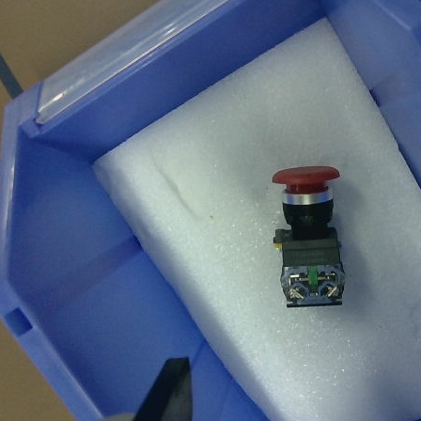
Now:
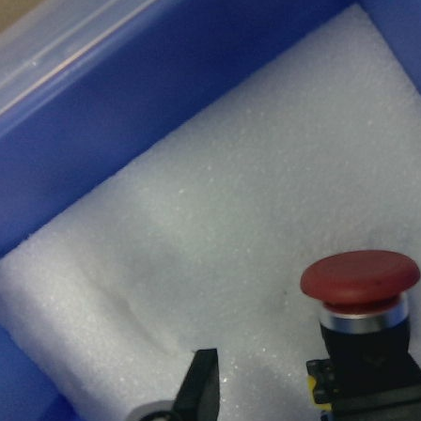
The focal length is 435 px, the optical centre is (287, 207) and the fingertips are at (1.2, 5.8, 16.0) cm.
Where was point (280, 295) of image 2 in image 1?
[264, 189]
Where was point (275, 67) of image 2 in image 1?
[273, 52]
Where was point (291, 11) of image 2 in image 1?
[282, 22]
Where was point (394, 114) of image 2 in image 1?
[342, 85]
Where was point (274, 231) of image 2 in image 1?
[264, 150]
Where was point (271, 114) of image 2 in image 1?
[268, 80]
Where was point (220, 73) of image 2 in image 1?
[239, 55]
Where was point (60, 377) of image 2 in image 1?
[135, 224]
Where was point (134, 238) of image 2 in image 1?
[183, 146]
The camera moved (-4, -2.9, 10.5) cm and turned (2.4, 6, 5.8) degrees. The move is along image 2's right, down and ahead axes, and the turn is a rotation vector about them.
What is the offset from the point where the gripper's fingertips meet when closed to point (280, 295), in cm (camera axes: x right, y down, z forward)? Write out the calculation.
Match in image 1: (264, 189)
Lens distortion: small
Without the rotation = (264, 189) rotated by (-2.4, -6, -5.8) degrees = (217, 212)
Shift in y = 212 - 295 = -83 px
Pixels from centre = 212 - 207 = 5 px
Depth = (focal length * move down - pixels from centre * move ahead) / shift = (435 * (-2.9) - 5 * 10.5) / (-83) = (-1261.5 - 52.5) / (-83) = -1314 / (-83) = 15.8 cm
Right of the camera = (x - centre x) * depth / focal length = (280 - 287) * 15.8 / 435 = -0.3 cm
Down from the camera = (y - centre y) * depth / focal length = (295 - 207) * 15.8 / 435 = 3.2 cm
From the fingertips = (right, down, depth) - fingertips = (-0.3, 3.2, 15.8) - (1.2, 5.8, 16.0) = (-1.5, -2.6, -0.2) cm
Between the fingers? no
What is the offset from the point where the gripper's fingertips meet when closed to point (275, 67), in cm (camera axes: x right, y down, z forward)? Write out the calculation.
Match in image 1: (273, 52)
Lens distortion: small
Without the rotation = (273, 52) rotated by (-2.4, -6, -5.8) degrees = (213, 75)
Shift in x = 213 - 275 = -62 px
Pixels from centre = 213 - 287 = -74 px
Depth = (focal length * move right - pixels from centre * move ahead) / shift = (435 * (-4) - (-74) * 10.5) / (-62) = (-1740 - (-777)) / (-62) = -963 / (-62) = 15.5 cm
Right of the camera = (x - centre x) * depth / focal length = (275 - 287) * 15.5 / 435 = -0.4 cm
Down from the camera = (y - centre y) * depth / focal length = (67 - 207) * 15.5 / 435 = -5.0 cm
From the fingertips = (right, down, depth) - fingertips = (-0.4, -5.0, 15.5) - (1.2, 5.8, 16.0) = (-1.6, -10.8, -0.5) cm
Between the fingers? no
